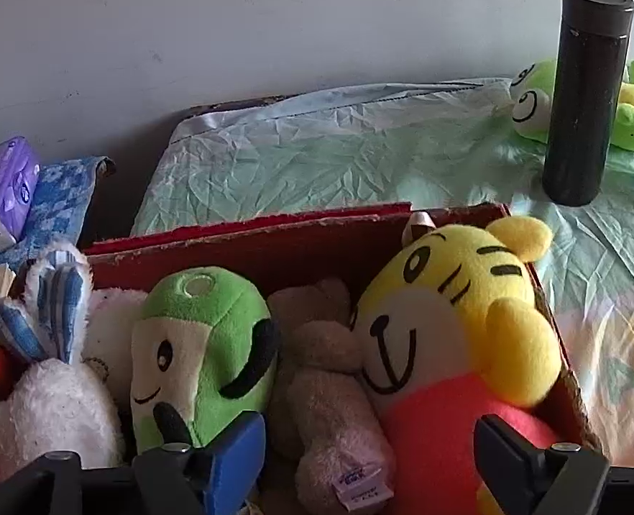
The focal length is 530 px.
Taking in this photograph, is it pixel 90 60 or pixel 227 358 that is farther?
pixel 90 60

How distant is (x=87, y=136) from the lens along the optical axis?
0.74 meters

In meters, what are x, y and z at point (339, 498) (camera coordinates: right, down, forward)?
(0.008, 0.097, 0.202)

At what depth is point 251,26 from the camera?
2.078ft

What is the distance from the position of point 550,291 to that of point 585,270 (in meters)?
0.04

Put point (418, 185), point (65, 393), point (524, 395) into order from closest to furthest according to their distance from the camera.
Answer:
point (524, 395) → point (65, 393) → point (418, 185)

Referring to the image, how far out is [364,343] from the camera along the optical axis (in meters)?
0.26

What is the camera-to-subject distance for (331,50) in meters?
0.66

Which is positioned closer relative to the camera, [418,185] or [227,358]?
[227,358]

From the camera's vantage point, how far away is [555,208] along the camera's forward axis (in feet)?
1.57

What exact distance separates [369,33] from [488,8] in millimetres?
156

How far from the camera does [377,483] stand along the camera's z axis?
20.4 cm

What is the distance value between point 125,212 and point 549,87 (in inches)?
25.35

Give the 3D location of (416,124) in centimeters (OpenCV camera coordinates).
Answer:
(11.2, -15.3, 59.7)

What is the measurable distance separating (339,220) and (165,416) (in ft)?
0.47

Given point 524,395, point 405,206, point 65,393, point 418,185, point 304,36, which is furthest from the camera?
point 304,36

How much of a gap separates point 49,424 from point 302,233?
169 mm

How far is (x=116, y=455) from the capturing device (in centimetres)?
23.3

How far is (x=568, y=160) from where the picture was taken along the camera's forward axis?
453mm

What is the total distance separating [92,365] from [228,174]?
13.16 inches

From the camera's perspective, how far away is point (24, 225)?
0.58m

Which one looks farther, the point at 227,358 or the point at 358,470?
the point at 227,358

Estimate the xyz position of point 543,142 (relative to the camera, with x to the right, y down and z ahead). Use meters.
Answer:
(0.237, -0.125, 0.525)
